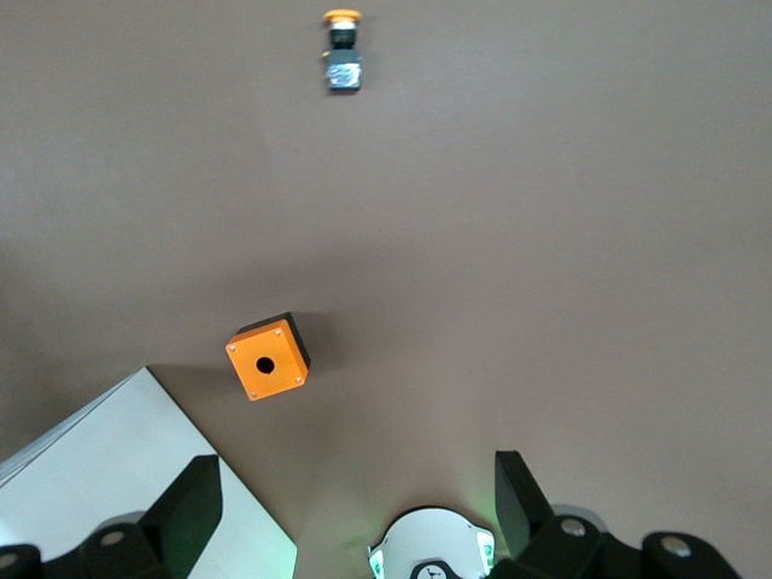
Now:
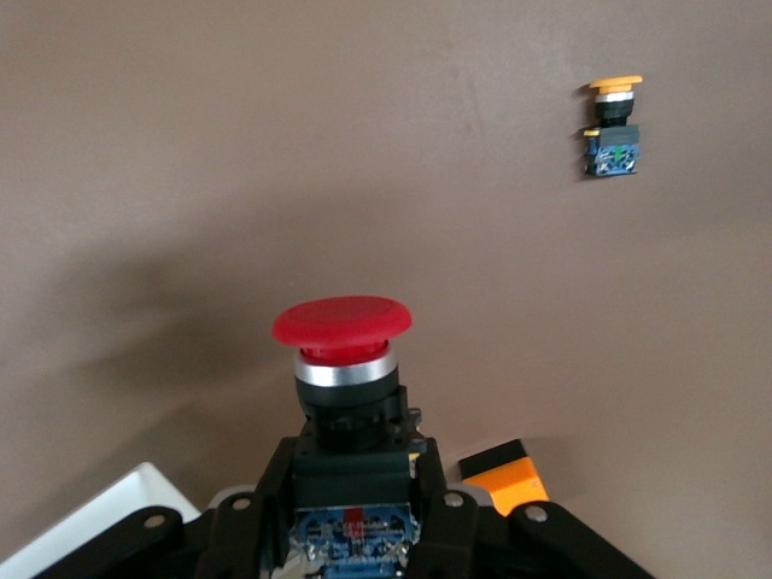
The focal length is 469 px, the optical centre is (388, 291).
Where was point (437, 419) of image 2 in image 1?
[222, 288]
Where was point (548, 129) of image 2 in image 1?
[301, 52]
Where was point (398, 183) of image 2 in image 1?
[186, 85]
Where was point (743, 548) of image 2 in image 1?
[479, 424]
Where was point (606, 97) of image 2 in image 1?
[334, 25]
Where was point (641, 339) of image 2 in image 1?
[384, 233]
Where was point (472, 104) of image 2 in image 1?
[242, 26]
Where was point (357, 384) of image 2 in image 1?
out of view
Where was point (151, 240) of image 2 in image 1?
out of view
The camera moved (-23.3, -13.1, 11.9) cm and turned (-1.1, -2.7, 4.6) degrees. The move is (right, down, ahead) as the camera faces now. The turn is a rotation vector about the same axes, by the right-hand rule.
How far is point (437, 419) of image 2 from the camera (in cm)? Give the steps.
Same point in image 1: (222, 288)
Lens distortion: small
Corrected for the turn = (222, 288) rotated by (1.1, 2.7, -4.6) degrees = (246, 291)
Disparity in x = 246 − 437 = -191 px
Pixels from centre = 246 − 388 = -142 px
Depth = (focal length × move right − pixels from centre × move ahead) ÷ disparity = (469 × (-23.3) − (-142) × 11.9) ÷ (-191) = (-10927.7 − (-1689.8)) ÷ (-191) = -9237.9 ÷ (-191) = 48.4 cm
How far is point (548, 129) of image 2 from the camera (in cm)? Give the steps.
Same point in image 1: (301, 52)
Lens distortion: small
Corrected for the turn = (301, 52) rotated by (1.1, 2.7, -4.6) degrees = (304, 50)
Disparity in x = 304 − 548 = -244 px
Pixels from centre = 304 − 388 = -84 px
Depth = (focal length × move right − pixels from centre × move ahead) ÷ disparity = (469 × (-23.3) − (-84) × 11.9) ÷ (-244) = (-10927.7 − (-999.6)) ÷ (-244) = -9928.1 ÷ (-244) = 40.7 cm
